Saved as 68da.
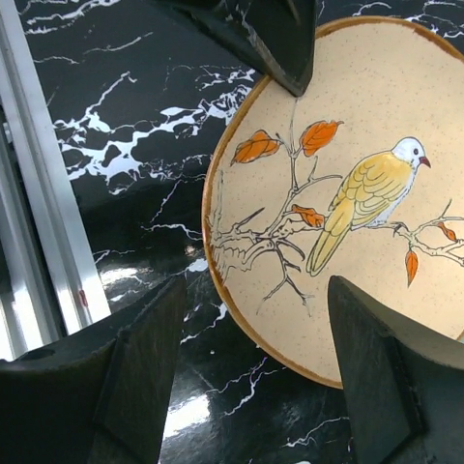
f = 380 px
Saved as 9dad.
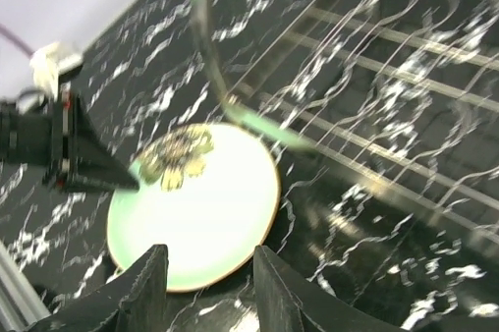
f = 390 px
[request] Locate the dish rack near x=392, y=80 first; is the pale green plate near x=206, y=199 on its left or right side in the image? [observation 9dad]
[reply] left
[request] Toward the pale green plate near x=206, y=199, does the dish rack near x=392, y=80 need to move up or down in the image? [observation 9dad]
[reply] down
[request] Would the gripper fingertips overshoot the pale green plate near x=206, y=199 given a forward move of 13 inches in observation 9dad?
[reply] yes
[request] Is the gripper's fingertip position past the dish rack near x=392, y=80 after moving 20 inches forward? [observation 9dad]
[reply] yes
